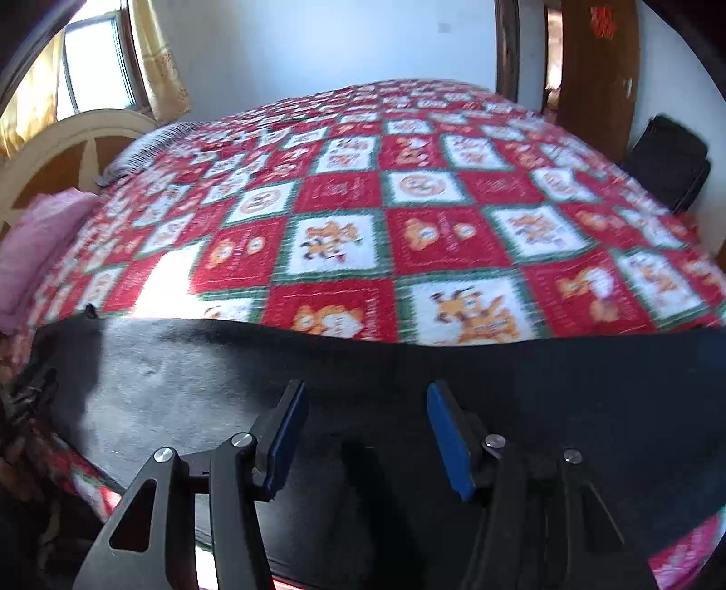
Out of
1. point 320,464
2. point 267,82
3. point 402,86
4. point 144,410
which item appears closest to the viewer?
point 320,464

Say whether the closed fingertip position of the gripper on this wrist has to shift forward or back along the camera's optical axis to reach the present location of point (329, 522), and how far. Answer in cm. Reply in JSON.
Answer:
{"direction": "back", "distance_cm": 2.1}

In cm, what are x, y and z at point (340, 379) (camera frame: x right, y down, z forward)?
(-1.4, 3.7, 15.2)

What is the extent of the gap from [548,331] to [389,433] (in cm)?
11.3

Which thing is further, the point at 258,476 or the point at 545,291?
the point at 545,291

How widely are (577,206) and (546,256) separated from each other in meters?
0.13

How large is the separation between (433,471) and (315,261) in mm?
175

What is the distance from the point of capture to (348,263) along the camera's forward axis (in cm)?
21.7

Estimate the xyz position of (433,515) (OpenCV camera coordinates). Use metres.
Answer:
(0.033, 0.098, 0.106)

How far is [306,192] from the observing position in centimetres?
30.2

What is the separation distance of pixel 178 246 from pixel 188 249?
1.23 inches

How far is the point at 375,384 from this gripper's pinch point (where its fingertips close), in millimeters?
21

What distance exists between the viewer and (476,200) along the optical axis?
0.26 meters

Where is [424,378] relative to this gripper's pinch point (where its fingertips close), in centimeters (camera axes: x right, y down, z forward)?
(3.0, -0.1, 1.7)

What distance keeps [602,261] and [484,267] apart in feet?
0.35

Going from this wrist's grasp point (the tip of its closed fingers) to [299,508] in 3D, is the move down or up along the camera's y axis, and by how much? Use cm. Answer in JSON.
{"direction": "down", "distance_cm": 6.3}

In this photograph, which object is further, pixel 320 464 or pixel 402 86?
pixel 402 86

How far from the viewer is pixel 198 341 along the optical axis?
0.568 ft

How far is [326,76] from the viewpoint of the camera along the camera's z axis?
1.57m

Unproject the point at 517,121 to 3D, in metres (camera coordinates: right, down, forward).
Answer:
(0.367, -0.461, 0.483)

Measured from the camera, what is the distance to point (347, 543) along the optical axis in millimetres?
101

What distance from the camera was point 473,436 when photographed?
0.08 meters

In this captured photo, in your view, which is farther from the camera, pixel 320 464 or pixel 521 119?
pixel 521 119

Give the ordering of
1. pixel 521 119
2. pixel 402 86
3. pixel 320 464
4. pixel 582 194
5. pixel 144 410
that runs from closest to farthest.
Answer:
pixel 320 464 → pixel 144 410 → pixel 582 194 → pixel 521 119 → pixel 402 86

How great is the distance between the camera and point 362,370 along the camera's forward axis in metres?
0.15

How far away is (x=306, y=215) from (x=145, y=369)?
0.21 m

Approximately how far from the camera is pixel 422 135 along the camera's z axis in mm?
408
